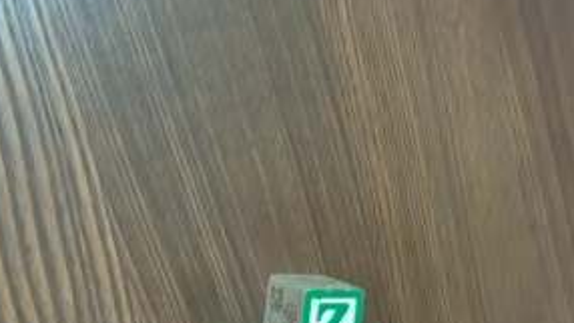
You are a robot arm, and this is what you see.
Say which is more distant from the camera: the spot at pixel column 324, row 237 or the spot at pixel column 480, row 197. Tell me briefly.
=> The spot at pixel column 480, row 197 is the farther one.
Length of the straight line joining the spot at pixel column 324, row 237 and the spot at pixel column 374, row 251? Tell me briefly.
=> 3.0 centimeters or so.
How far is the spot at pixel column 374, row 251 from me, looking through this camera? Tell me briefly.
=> Around 31.8 centimeters.
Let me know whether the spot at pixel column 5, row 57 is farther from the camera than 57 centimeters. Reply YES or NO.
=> NO
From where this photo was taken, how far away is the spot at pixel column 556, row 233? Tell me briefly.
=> 38.1 centimeters, roughly.
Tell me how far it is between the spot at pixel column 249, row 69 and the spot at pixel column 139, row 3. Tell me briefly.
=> approx 5.4 centimeters
